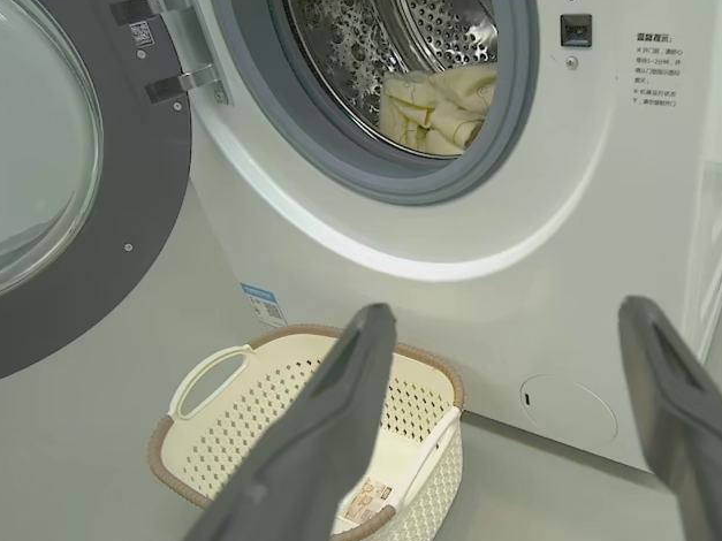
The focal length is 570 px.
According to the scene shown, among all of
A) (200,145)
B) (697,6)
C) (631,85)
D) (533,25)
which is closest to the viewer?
(697,6)

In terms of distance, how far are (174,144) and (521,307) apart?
38.1cm

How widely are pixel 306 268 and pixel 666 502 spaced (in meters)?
0.481

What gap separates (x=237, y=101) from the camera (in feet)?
2.086

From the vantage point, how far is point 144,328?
109.7 centimetres

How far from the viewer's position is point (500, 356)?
0.589 meters

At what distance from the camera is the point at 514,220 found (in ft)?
1.614

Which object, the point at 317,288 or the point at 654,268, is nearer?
the point at 654,268

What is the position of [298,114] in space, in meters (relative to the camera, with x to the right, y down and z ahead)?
(-0.062, -0.160, 0.611)

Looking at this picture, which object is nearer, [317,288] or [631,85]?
[631,85]

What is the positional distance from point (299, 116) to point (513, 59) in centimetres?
27.2

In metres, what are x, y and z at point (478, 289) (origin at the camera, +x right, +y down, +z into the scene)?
(0.113, 0.019, 0.550)

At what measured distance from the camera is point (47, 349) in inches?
24.43

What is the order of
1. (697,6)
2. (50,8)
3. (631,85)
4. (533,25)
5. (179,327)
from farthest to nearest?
(179,327)
(50,8)
(533,25)
(631,85)
(697,6)

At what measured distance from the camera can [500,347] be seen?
22.82 inches

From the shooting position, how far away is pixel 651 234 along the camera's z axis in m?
0.391

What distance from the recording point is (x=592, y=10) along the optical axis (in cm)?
34.6

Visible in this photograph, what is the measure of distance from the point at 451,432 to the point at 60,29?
0.475 m

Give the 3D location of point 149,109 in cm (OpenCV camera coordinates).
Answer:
(-19.5, -15.3, 59.5)

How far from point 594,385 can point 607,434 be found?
7.1 centimetres

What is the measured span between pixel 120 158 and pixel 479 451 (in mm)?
487

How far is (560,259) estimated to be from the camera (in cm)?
46.1
